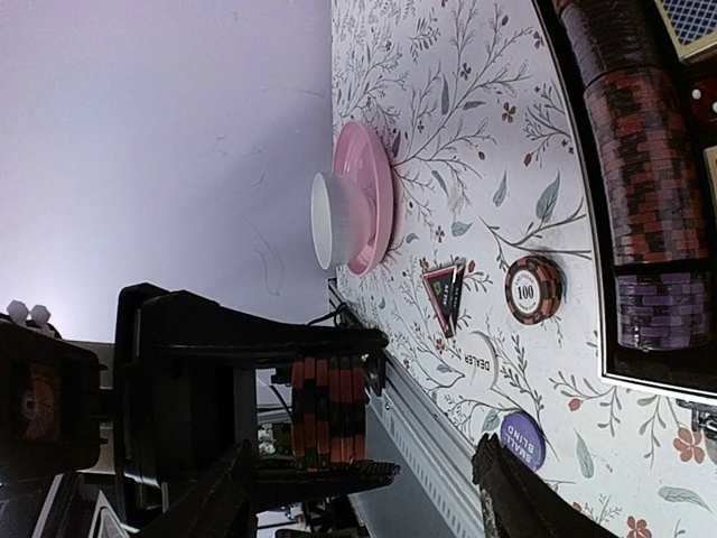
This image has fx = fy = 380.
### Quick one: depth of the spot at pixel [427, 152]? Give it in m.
0.335 meters.

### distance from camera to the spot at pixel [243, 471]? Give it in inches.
3.3 inches.

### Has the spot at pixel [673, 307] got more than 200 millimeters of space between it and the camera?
No.

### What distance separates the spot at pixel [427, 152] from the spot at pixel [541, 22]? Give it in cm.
19.7 centimeters.

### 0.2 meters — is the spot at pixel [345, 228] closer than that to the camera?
No.

